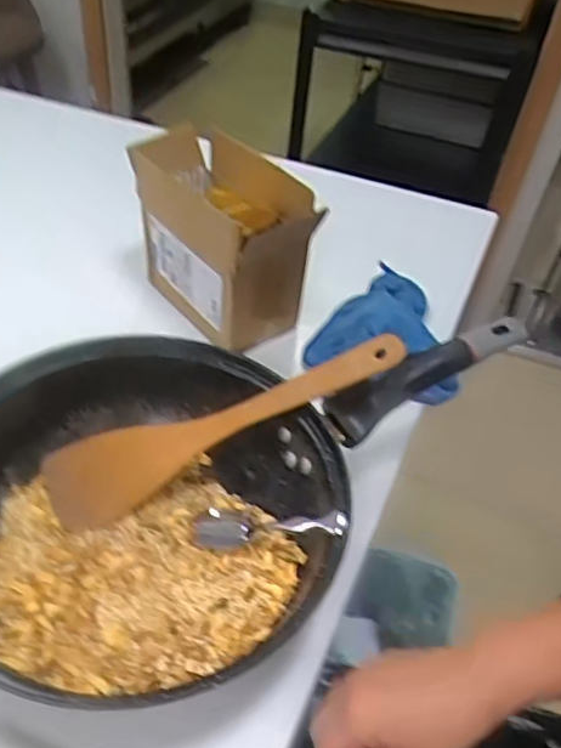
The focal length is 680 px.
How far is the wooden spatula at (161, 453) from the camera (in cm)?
56.4
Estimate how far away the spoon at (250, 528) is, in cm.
52.5
